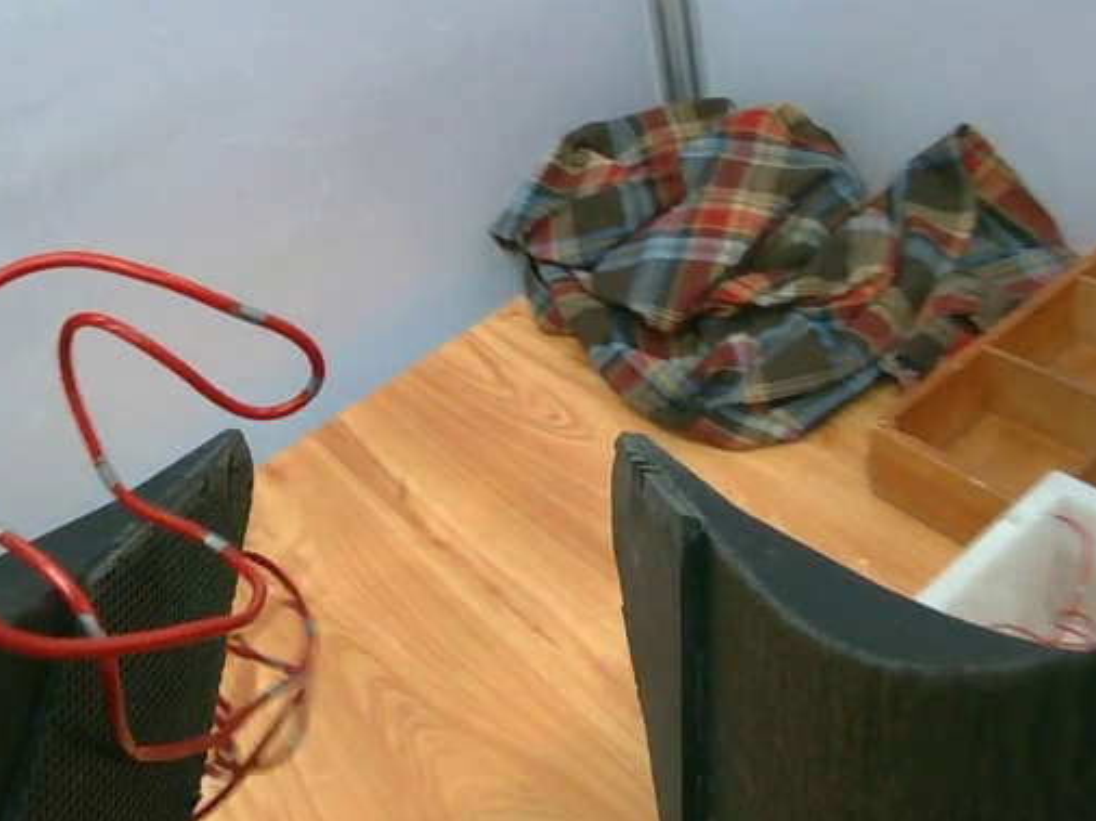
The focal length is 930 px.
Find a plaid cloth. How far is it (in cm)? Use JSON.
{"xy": [750, 287], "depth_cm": 62.6}
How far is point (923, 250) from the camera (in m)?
0.615
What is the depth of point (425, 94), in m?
0.706
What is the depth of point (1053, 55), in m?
0.577
